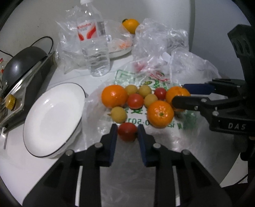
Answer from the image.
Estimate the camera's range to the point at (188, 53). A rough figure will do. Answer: 183 mm
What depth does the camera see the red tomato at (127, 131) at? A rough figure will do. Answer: 117 mm
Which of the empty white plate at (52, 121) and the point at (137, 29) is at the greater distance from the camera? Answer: the point at (137, 29)
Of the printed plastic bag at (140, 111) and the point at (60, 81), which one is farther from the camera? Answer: the point at (60, 81)
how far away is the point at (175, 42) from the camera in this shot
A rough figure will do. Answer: 181 mm
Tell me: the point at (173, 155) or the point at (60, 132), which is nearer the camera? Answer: the point at (173, 155)
